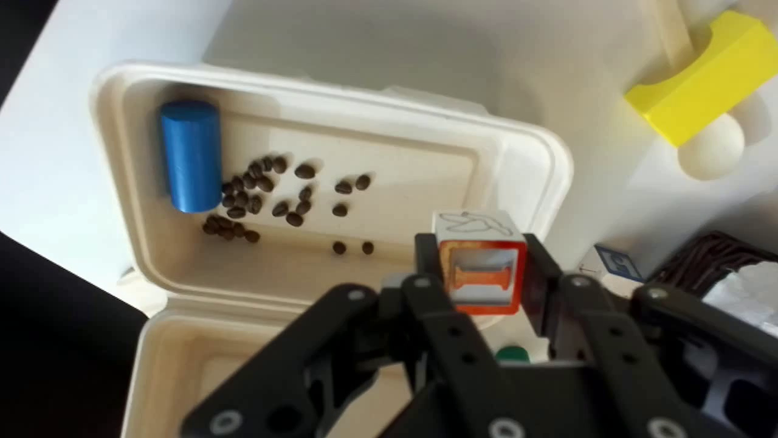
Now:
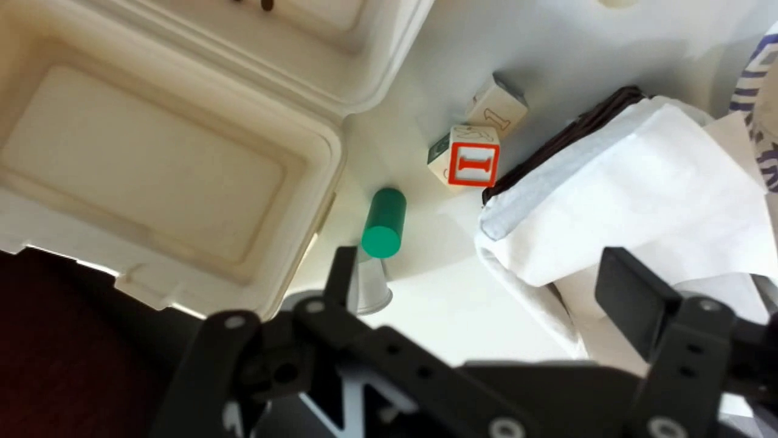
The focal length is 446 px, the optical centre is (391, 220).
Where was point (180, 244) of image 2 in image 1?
out of view
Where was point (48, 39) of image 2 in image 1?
[193, 343]
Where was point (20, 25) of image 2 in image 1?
[171, 346]
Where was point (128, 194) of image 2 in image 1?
out of view
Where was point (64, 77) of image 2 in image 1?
[214, 369]
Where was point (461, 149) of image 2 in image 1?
hidden
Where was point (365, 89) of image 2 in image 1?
hidden
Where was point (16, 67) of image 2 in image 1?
[177, 380]
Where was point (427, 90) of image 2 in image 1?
hidden
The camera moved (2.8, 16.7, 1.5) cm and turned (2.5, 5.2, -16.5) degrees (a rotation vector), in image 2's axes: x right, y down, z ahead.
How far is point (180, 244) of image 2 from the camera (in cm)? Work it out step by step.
In image 1: out of view, so can't triangulate
Depth by eye ≈ 29.2 cm
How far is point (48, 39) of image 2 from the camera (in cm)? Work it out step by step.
In image 1: (193, 343)
Lens distortion: small
Without the rotation = (193, 343) rotated by (-2.5, -5.2, 16.5) degrees = (108, 299)
Shift in y = 299 - 39 = 260 px
Pixels from centre = 299 - 220 = 79 px
Depth = (focal length × move down - pixels from centre × move ahead) / shift = (446 × 16.7 - 79 × 1.5) / 260 = (7448.2 - 118.5) / 260 = 7329.7 / 260 = 28.2 cm
